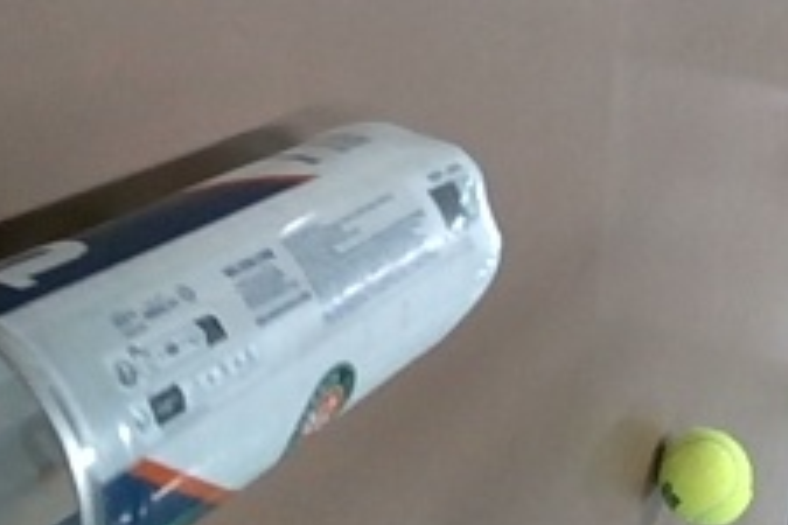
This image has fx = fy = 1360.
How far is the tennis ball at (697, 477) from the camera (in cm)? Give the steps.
Real span ≈ 6.3 cm
Edge pixels: (660, 477), (751, 477)
Span in pixels = 751 - 660 = 91 px
Distance = focal length × real span / span in pixels = 1360 × 6.3 / 91 = 94.2 cm
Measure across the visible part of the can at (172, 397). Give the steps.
Real span ≈ 7.0 cm
Edge pixels: (106, 225), (215, 506)
Span in pixels = √((215 - 106)² + (506 - 225)²) = 301 px
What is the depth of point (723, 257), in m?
1.054
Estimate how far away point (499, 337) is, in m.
0.643
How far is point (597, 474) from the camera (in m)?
0.834
